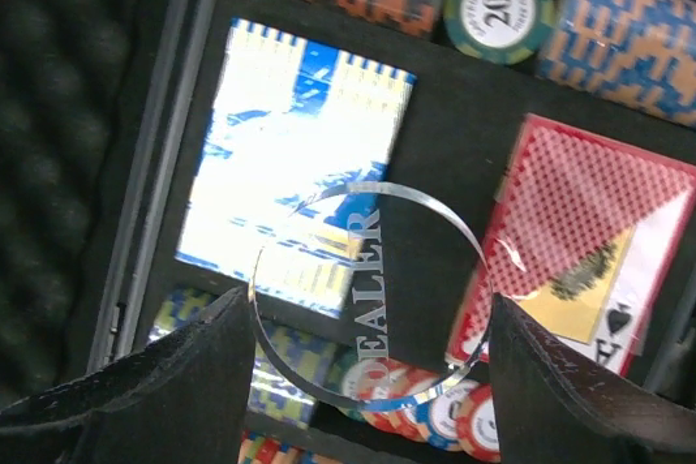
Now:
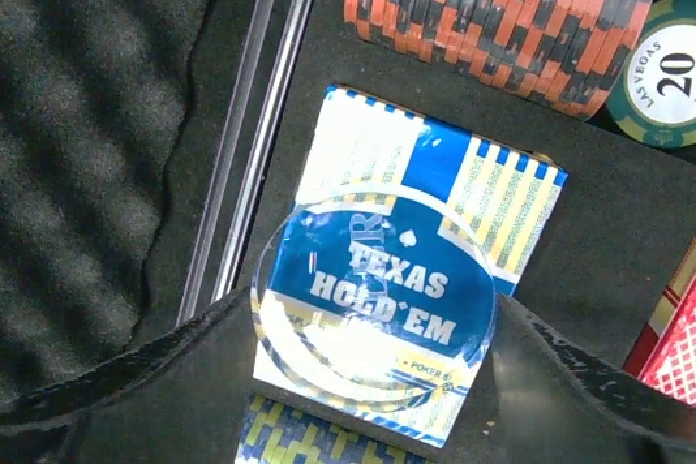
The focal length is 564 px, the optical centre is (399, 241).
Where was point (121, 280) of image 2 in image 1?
[78, 188]
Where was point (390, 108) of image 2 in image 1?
[281, 35]
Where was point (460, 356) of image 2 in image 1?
[349, 227]
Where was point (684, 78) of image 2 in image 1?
[504, 13]
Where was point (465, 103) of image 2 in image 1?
[338, 30]
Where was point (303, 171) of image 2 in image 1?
[219, 85]
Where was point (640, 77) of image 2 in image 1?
[471, 13]
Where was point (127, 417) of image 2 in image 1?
on the gripper
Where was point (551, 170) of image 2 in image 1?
[402, 72]
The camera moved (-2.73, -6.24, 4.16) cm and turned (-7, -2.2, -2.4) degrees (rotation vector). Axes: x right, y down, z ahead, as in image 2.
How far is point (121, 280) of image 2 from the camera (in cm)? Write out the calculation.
Same point in image 1: (78, 188)
Lens distortion: small
Without the rotation = (78, 188) rotated by (7, 2.2, 2.4) degrees = (104, 106)
Parallax in y = 106 - 280 = -174 px
Pixels from centre = 106 - 241 = -135 px
Depth = (focal length · move down - pixels from centre · move ahead) / parallax = (564 · (-6.24) - (-135) · 4.16) / (-174) = (-3519.36 - (-561.6)) / (-174) = -2957.76 / (-174) = 17.0 cm
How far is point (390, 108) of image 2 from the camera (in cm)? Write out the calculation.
Same point in image 1: (281, 35)
Lens distortion: small
Without the rotation = (281, 35) rotated by (7, 2.2, 2.4) degrees = (308, -50)
Parallax in y = -50 - 108 = -158 px
Pixels from centre = -50 - 241 = -291 px
Depth = (focal length · move down - pixels from centre · move ahead) / parallax = (564 · (-6.24) - (-291) · 4.16) / (-158) = (-3519.36 - (-1210.56)) / (-158) = -2308.8 / (-158) = 14.6 cm
